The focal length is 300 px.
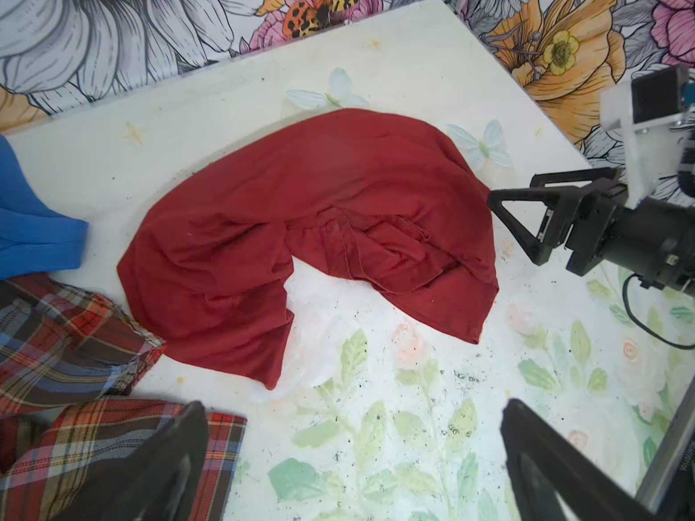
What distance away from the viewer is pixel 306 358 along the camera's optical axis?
31.9cm

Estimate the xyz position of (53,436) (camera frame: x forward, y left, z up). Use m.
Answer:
(0.234, 0.217, -0.122)

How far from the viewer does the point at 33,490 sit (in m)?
0.225

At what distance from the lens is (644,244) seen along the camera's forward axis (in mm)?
225

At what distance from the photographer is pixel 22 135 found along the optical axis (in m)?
0.331

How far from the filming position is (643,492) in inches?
13.71

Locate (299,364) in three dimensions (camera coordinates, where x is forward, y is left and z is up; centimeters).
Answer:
(31.6, 4.9, -9.9)

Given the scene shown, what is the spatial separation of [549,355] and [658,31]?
46.7cm

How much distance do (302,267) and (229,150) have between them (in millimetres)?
167

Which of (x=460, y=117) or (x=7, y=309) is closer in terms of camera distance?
(x=7, y=309)

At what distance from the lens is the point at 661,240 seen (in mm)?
217

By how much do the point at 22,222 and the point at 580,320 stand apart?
0.624m

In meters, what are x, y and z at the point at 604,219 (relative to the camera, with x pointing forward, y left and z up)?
(0.225, -0.199, 0.030)

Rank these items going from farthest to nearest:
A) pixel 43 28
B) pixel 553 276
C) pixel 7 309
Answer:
pixel 553 276
pixel 43 28
pixel 7 309

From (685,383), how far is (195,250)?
0.638 metres

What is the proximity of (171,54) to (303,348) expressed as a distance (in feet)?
1.268

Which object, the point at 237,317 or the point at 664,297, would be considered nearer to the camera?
the point at 237,317

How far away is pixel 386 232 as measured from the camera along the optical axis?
13.91 inches

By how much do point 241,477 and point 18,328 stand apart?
0.709 feet

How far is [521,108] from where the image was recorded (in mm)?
505

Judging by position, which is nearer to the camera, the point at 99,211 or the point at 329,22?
the point at 99,211

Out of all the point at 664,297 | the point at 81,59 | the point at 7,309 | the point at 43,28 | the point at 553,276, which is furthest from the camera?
the point at 664,297

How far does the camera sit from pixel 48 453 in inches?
9.05
